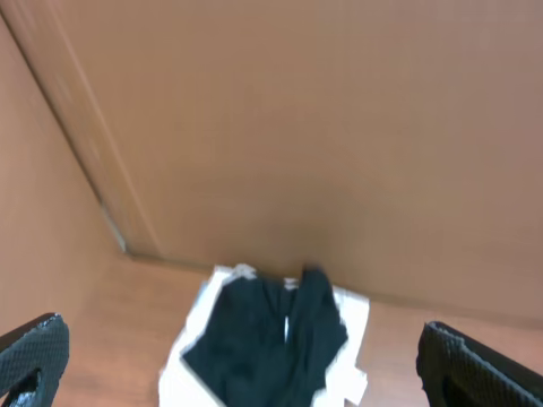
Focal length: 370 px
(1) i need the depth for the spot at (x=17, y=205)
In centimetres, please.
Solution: About 52.4 centimetres
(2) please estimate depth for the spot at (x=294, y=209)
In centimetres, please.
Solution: About 57.7 centimetres
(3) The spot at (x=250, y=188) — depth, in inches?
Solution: About 22.1 inches
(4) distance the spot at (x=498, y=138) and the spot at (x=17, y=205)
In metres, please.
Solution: About 0.642 metres
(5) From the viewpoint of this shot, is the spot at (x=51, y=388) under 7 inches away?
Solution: Yep
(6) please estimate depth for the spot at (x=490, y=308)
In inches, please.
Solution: About 25.8 inches
